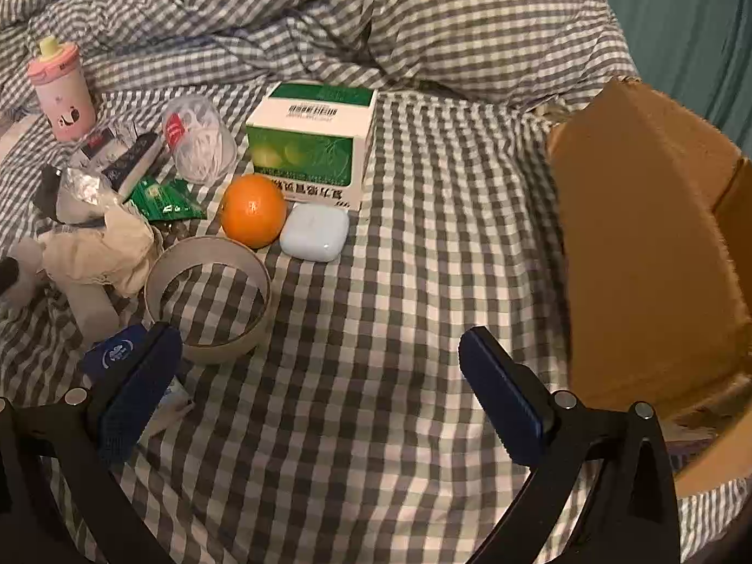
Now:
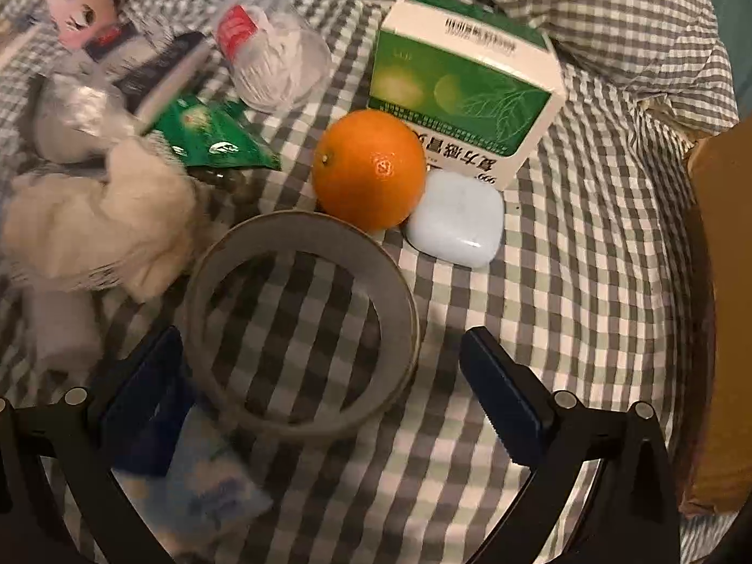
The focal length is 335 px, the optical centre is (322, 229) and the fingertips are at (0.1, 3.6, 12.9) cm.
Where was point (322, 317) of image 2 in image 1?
[227, 298]
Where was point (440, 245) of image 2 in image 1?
[301, 250]
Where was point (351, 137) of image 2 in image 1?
[235, 193]
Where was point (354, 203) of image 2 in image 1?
[239, 231]
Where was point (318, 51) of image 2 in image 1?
[230, 138]
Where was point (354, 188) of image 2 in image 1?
[238, 222]
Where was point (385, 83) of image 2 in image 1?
[258, 155]
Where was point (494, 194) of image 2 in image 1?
[340, 213]
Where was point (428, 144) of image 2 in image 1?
[295, 188]
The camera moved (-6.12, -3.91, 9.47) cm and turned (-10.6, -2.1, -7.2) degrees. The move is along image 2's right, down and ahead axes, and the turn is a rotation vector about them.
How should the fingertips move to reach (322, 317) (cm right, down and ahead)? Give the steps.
In image 1: (227, 298)
Lens distortion: small
Corrected for the turn = (227, 298) rotated by (10.6, 2.1, 7.2) degrees = (238, 224)
Shift in y = 224 - 317 = -93 px
Pixels from centre = 224 - 229 = -5 px
Depth = (focal length × move down - pixels from centre × move ahead) / shift = (335 × (-3.91) - (-5) × 9.47) / (-93) = (-1309.85 - (-47.35)) / (-93) = -1262.5 / (-93) = 13.6 cm
Right of the camera = (x - centre x) × depth / focal length = (322 - 322) × 13.6 / 335 = 0.0 cm
Down from the camera = (y - centre y) × depth / focal length = (317 - 229) × 13.6 / 335 = 3.6 cm
From the fingertips = (right, down, depth) - fingertips = (0.0, 3.6, 13.6) - (0.1, 3.6, 12.9) = (-0.1, 0.0, 0.7) cm
Is that point where the fingertips would close? maybe
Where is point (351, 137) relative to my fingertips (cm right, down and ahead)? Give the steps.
In image 1: (235, 193)
Lens distortion: small
Corrected for the turn = (235, 193) rotated by (10.6, 2.1, 7.2) degrees = (254, 119)
Shift in x = 254 - 351 = -97 px
Pixels from centre = 254 - 322 = -68 px
Depth = (focal length × move right - pixels from centre × move ahead) / shift = (335 × (-6.12) - (-68) × 9.47) / (-97) = (-2050.2 - (-643.96)) / (-97) = -1406.24 / (-97) = 14.5 cm
Right of the camera = (x - centre x) × depth / focal length = (351 - 322) × 14.5 / 335 = 1.3 cm
Down from the camera = (y - centre y) × depth / focal length = (137 - 229) × 14.5 / 335 = -4.0 cm
From the fingertips = (right, down, depth) - fingertips = (1.3, -4.0, 14.5) - (0.1, 3.6, 12.9) = (1.2, -7.6, 1.6) cm
Is that point where the fingertips would close? no
